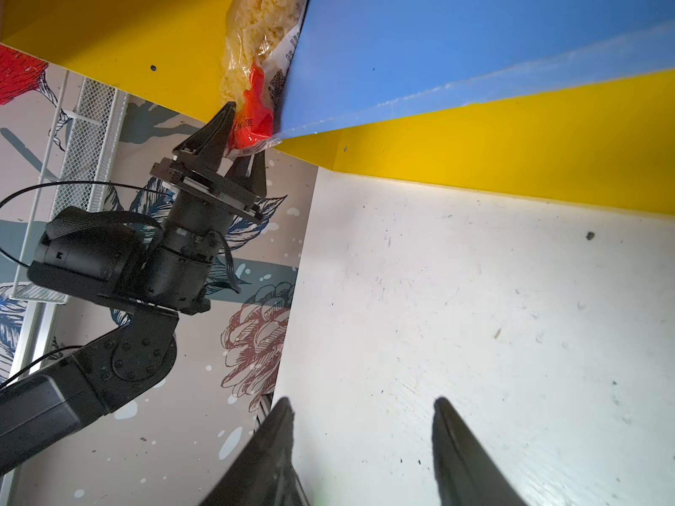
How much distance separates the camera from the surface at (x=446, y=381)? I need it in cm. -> 23.0 centimetres
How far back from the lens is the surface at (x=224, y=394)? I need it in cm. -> 61.1 centimetres
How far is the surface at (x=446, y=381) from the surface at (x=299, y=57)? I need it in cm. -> 29.7 centimetres
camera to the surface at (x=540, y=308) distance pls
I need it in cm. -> 17.6 centimetres
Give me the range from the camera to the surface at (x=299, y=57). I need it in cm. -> 26.2 centimetres
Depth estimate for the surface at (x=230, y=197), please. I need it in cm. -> 30.2 centimetres
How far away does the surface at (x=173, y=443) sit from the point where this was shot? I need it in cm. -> 57.9 centimetres
